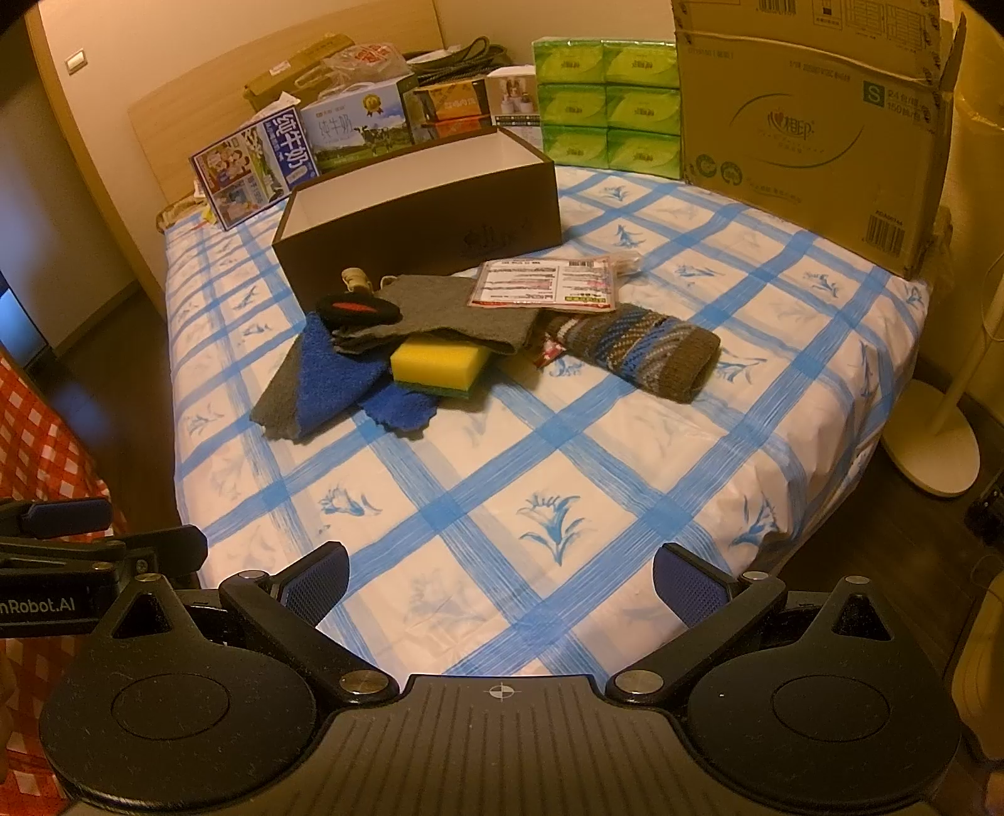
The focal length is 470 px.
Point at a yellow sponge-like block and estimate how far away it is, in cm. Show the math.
Location: (444, 366)
Edges: (391, 356), (479, 371)
Size in the image = sqrt((479 - 391)^2 + (371 - 356)^2) = 89 px
True size ≈ 7.7 cm
Depth = focal length * true size / size in the image = 470 * 7.7 / 89 = 40.7 cm
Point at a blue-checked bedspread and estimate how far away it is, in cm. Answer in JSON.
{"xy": [503, 533], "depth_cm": 32.3}
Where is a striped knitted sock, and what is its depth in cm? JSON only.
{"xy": [667, 355], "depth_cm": 37.5}
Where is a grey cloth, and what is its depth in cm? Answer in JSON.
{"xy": [430, 301], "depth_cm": 44.6}
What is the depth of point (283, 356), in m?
0.510
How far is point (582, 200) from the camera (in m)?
0.641
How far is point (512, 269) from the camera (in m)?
0.475
